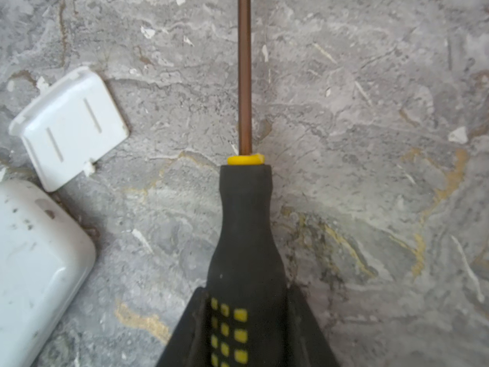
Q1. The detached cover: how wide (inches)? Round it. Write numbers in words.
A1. two inches

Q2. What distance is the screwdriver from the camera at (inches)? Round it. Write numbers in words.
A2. three inches

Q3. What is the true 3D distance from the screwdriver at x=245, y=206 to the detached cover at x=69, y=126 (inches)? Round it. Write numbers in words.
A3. four inches

